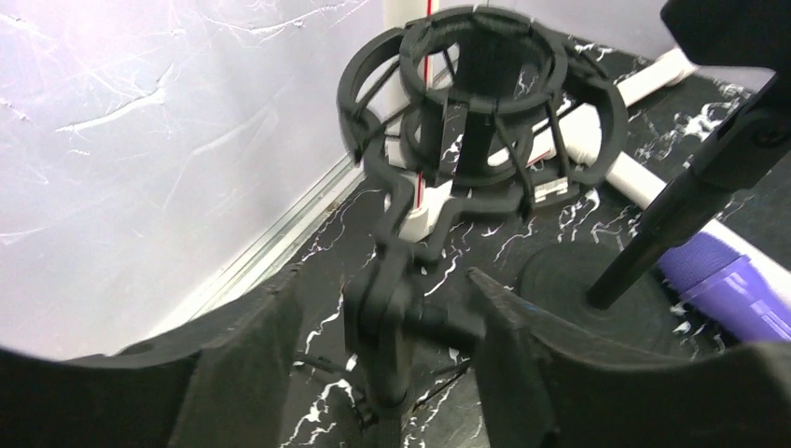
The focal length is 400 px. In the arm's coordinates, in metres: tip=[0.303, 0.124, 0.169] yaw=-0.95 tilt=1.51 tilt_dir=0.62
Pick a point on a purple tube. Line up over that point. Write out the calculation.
Purple tube: pixel (734, 298)
Going straight down, the gripper lands at: (389, 387)
Gap right in the image ≈ 0.225 m
Gap up in the image ≈ 0.042 m
Image right, in the arm's axes = (cos(yaw), sin(yaw)) = (cos(-0.95), sin(-0.95)) = (0.582, -0.813)
Image up, in the arm's axes = (-sin(yaw), cos(yaw)) = (0.813, 0.582)
Move = gap right × image right + gap up × image up = 0.225 × (0.582, -0.813) + 0.042 × (0.813, 0.582) = (0.165, -0.158) m
Target = tip + move = (0.303, 0.124) + (0.165, -0.158) = (0.468, -0.034) m
Length of the move = √(0.165² + (-0.158)²) = 0.228 m
Lined up before the move (within 0.02 m)? 0.228 ≥ 0.02, so no
